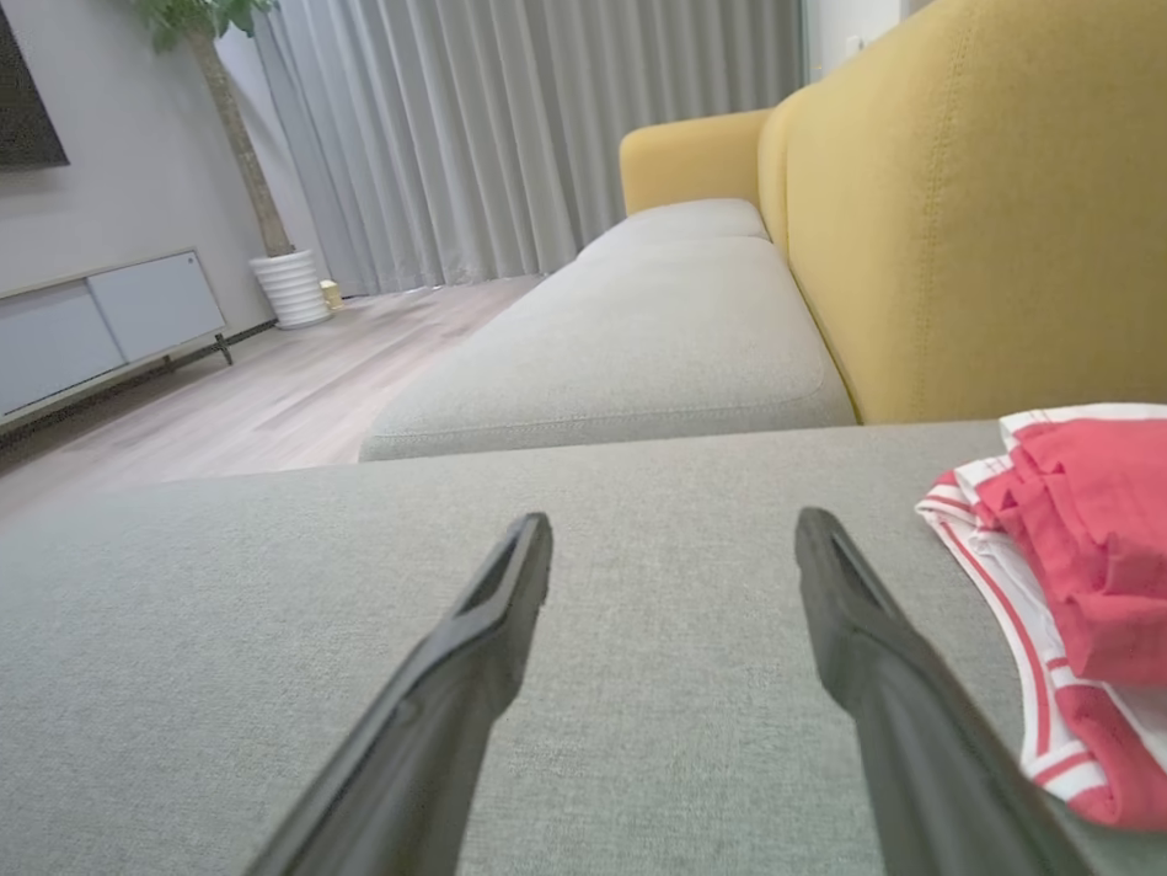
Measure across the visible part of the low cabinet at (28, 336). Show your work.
True size: about 36.3 cm
Opposite edges: (14, 292), (52, 405)
Size in the image = sqrt((52 - 14)^2 + (405 - 292)^2) = 119 px
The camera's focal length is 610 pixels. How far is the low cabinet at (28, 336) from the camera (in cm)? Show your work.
Distance = focal length * true size / size in the image = 610 * 36.3 / 119 = 186.1 cm
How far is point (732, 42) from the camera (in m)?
3.182
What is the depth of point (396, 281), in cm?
391.5
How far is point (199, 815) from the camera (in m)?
0.211
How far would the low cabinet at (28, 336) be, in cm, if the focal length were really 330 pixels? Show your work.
Distance = focal length * true size / size in the image = 330 * 36.3 / 119 = 100.7 cm
